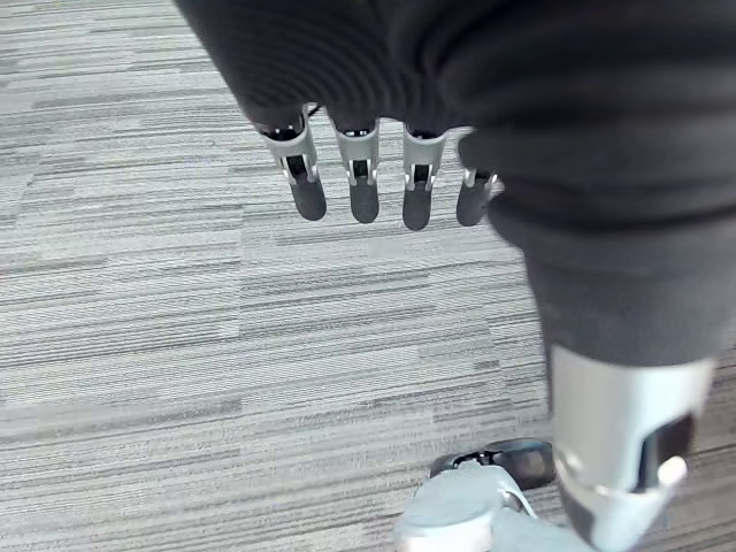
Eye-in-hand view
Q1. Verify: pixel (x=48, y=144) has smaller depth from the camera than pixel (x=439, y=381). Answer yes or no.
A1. no

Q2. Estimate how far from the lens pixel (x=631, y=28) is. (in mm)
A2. 42

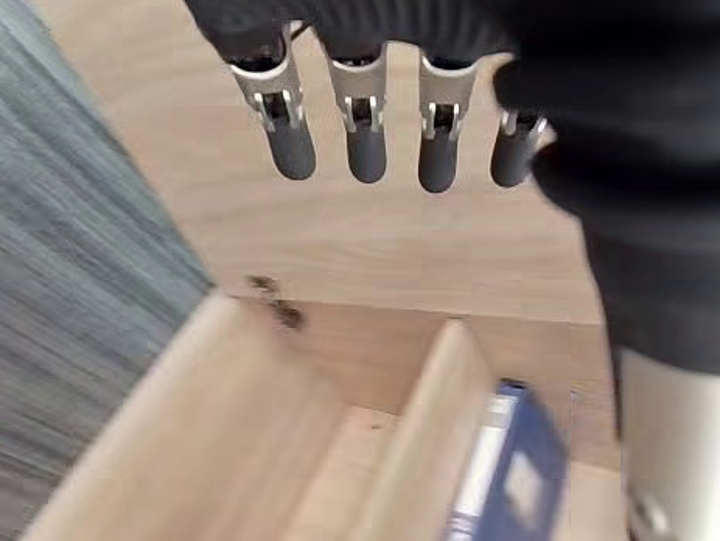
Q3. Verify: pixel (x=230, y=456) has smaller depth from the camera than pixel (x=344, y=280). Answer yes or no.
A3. no

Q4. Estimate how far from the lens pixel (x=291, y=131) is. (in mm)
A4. 170

